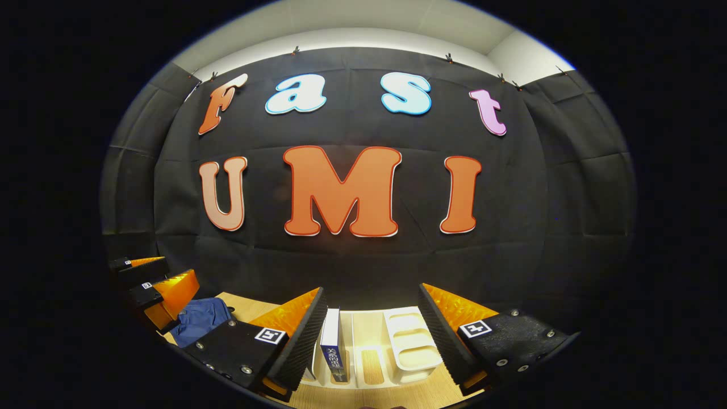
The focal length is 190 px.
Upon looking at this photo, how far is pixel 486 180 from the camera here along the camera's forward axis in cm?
57.7

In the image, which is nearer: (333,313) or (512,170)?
(333,313)

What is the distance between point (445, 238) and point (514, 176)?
458mm

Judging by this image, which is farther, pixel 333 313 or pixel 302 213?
pixel 302 213

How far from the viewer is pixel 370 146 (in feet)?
1.824

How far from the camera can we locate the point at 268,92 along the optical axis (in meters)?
0.550

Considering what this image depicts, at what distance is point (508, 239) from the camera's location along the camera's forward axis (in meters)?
0.599

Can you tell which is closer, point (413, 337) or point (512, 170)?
point (413, 337)

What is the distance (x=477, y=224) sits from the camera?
0.592m

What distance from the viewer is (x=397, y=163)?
555 mm

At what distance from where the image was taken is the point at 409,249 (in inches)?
23.34

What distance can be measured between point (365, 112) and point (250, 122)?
460 millimetres

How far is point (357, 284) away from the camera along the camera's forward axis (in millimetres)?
612

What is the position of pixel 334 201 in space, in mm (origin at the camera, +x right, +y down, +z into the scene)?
(-93, -27, 558)

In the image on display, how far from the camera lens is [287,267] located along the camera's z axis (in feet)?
1.972

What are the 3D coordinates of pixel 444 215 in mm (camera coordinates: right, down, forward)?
(273, 26, 582)

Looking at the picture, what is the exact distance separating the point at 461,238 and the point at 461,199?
16.6 centimetres

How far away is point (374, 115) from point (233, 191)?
23.79 inches

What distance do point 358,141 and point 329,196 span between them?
0.736 feet

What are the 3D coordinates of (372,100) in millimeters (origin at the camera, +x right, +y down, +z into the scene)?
(27, -445, 551)

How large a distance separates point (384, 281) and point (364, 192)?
0.368 m
